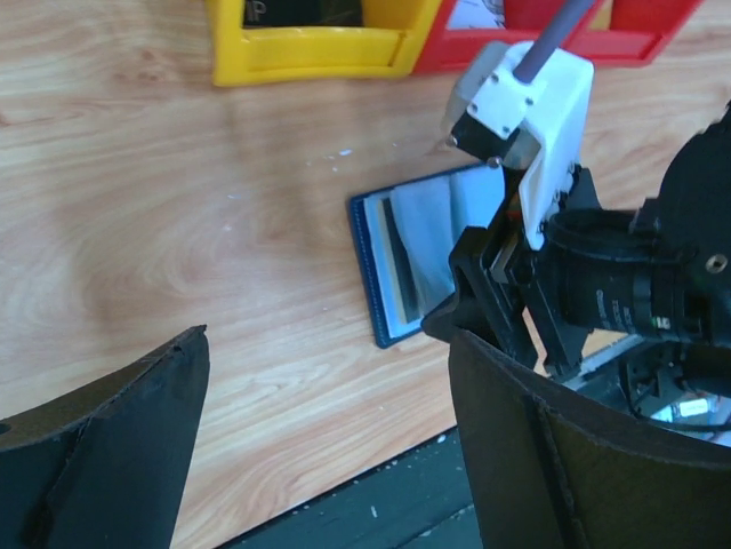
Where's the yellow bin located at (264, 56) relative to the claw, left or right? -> Left.
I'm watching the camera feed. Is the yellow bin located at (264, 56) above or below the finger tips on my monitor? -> Above.
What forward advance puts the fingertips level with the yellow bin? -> ~0.163m.
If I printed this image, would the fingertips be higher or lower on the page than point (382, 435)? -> Higher.
